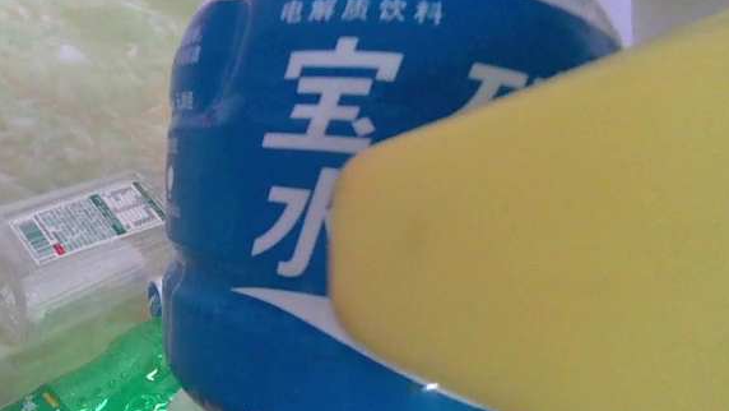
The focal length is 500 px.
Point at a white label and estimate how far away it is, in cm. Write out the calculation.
Location: (63, 229)
Endpoints: (21, 243), (154, 198)
Apparent span = sqrt((154 - 21)^2 + (243 - 198)^2) = 140 px
Physical span ≈ 6.9 cm
Depth = focal length * physical span / apparent span = 500 * 6.9 / 140 = 24.6 cm
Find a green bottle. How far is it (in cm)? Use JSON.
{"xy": [119, 395], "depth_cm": 21.0}
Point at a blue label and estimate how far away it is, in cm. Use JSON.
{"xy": [297, 74], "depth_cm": 5.7}
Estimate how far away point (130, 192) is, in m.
0.266
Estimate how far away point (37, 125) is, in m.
0.327
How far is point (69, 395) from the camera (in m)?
0.203
